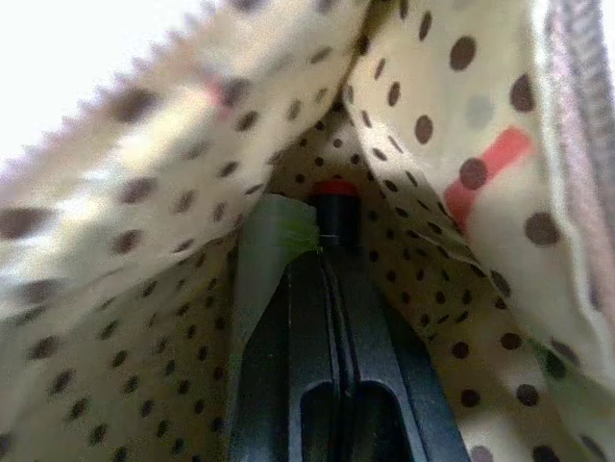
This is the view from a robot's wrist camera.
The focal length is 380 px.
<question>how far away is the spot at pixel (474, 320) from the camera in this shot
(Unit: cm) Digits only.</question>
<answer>9.0</answer>
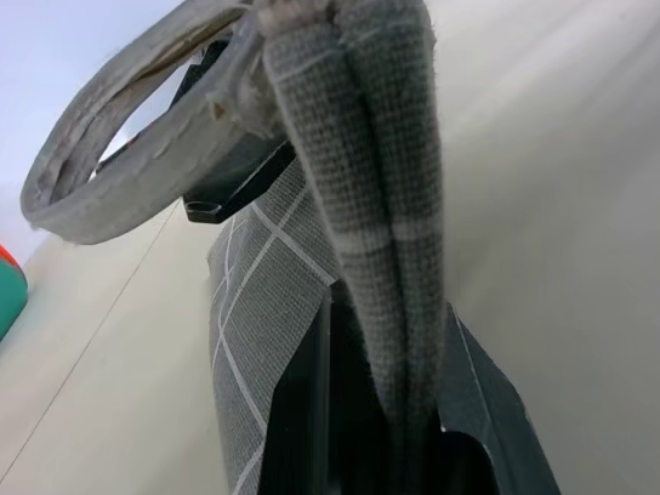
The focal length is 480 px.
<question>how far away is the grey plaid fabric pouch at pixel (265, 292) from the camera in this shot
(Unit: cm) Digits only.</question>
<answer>12.4</answer>
